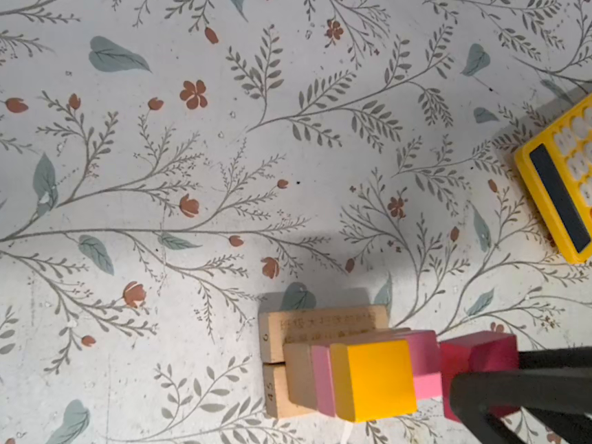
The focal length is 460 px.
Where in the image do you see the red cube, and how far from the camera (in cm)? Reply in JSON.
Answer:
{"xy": [482, 358], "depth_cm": 19.5}

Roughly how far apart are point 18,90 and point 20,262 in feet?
0.266

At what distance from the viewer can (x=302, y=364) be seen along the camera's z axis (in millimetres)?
221

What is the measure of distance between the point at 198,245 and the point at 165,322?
0.140 ft

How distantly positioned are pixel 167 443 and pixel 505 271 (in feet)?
0.823

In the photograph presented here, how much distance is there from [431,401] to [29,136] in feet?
0.889

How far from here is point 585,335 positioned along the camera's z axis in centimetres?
36.6

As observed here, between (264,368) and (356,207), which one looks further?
(356,207)

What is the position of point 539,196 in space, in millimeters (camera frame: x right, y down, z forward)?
(162, -15, 348)

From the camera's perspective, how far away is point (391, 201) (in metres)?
0.310

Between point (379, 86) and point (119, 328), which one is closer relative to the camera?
point (119, 328)

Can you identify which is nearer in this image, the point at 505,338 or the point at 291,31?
the point at 505,338

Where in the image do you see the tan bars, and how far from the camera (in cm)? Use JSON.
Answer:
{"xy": [324, 320], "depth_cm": 25.6}

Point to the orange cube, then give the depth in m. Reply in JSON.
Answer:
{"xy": [379, 379], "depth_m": 0.194}

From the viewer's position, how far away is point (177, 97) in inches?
10.08

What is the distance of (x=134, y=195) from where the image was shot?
0.769ft

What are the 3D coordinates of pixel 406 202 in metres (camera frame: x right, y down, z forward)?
(0.069, -0.011, 0.316)

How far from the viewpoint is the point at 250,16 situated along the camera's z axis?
288mm

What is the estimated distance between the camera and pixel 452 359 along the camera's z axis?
20.2 centimetres

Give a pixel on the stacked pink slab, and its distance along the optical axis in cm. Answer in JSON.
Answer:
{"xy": [427, 365], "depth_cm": 20.7}

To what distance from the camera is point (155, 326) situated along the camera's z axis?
0.742 feet
